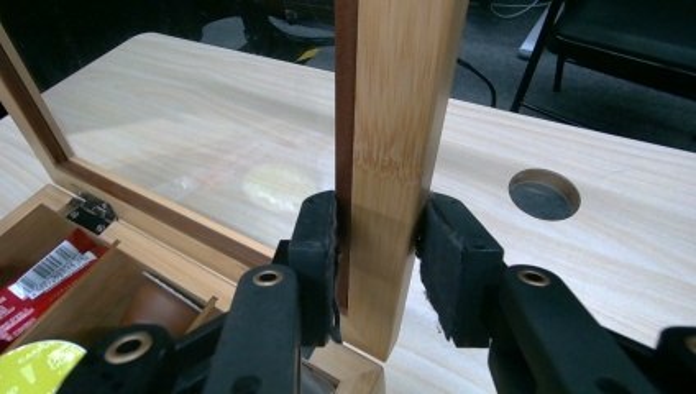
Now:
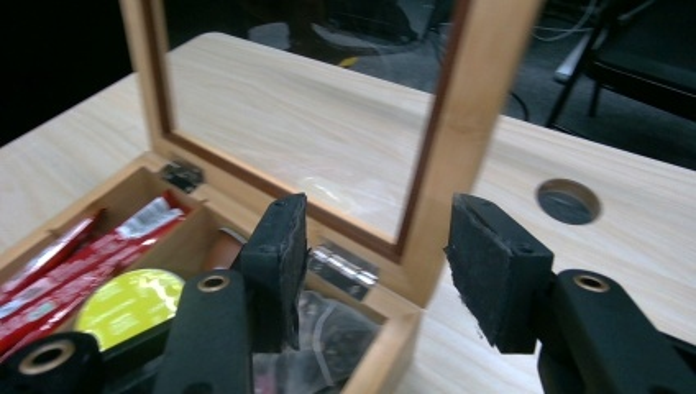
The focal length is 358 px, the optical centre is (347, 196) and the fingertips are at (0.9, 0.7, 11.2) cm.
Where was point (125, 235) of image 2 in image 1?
[19, 295]
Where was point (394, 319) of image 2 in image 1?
[350, 381]
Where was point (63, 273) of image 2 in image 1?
out of view
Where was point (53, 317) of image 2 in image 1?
out of view
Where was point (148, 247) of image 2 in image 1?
[48, 308]
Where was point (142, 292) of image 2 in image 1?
[31, 375]
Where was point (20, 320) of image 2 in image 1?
out of view
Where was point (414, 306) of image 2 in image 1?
[374, 359]
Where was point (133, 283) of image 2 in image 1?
[22, 362]
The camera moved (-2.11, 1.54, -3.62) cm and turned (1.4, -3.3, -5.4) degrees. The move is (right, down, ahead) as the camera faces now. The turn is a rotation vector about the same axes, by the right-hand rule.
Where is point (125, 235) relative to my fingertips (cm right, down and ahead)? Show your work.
Same point in image 1: (19, 295)
Lens distortion: small
Corrected for the turn = (19, 295) rotated by (-1.4, 3.3, 5.4) degrees = (46, 270)
Parallax in x = 46 - 125 = -79 px
Pixels from centre = 46 - 347 = -301 px
Depth = (focal length × move right - pixels from centre × move ahead) / parallax = (358 × (-2.11) - (-301) × (-3.62)) / (-79) = (-755.38 - 1089.62) / (-79) = -1845 / (-79) = 23.4 cm
Right of the camera ≈ -14.7 cm
Down from the camera ≈ 2.6 cm
From the fingertips = (right, down, depth) - fingertips = (-14.7, 2.6, 23.4) - (0.9, 0.7, 11.2) = (-15.6, 1.9, 12.2) cm
Between the fingers? no
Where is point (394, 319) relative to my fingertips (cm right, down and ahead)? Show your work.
Same point in image 1: (350, 381)
Lens distortion: small
Corrected for the turn = (350, 381) rotated by (-1.4, 3.3, 5.4) degrees = (353, 393)
Parallax in y = 393 - 319 = 74 px
Pixels from centre = 393 - 196 = 197 px
Depth = (focal length × move down - pixels from centre × move ahead) / parallax = (358 × 1.54 - 197 × (-3.62)) / 74 = (551.32 - (-713.14)) / 74 = 1264.46 / 74 = 17.1 cm
Right of the camera = (x - centre x) × depth / focal length = (394 - 347) × 17.1 / 358 = 2.2 cm
Down from the camera = (y - centre y) × depth / focal length = (319 - 196) × 17.1 / 358 = 5.9 cm
From the fingertips = (right, down, depth) - fingertips = (2.2, 5.9, 17.1) - (0.9, 0.7, 11.2) = (1.3, 5.2, 5.9) cm
Between the fingers? no
